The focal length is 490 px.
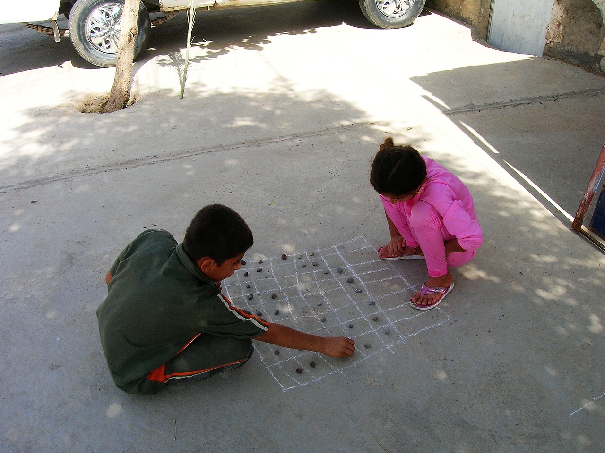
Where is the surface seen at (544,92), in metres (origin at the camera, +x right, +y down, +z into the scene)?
(2.24, -1.24, 4.56)

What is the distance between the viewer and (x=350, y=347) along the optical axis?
218 centimetres

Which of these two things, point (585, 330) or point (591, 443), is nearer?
point (591, 443)

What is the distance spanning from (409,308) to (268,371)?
30.8 inches

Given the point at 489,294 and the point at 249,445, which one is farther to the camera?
the point at 489,294

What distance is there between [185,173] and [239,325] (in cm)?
207

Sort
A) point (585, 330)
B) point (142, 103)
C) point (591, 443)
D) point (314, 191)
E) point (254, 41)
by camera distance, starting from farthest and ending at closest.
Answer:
point (254, 41) > point (142, 103) > point (314, 191) > point (585, 330) > point (591, 443)

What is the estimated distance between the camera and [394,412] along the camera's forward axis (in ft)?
6.57

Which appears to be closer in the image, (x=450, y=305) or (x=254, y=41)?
(x=450, y=305)

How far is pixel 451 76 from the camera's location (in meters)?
5.05

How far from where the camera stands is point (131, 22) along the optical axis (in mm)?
4879

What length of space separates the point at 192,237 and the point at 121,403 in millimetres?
862

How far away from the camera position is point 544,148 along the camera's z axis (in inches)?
145

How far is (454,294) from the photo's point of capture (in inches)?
99.8

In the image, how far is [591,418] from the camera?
75.5 inches

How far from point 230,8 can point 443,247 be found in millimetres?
5666

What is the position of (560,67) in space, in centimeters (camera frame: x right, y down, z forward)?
(266, -164, 509)

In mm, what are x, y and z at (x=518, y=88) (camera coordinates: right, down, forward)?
(2048, -1308, 4684)

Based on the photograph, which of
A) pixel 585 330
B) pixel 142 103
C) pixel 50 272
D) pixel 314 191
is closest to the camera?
pixel 585 330

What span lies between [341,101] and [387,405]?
327cm

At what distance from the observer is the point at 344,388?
2111mm

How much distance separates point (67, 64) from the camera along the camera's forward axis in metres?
5.90

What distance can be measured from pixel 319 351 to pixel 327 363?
0.61ft
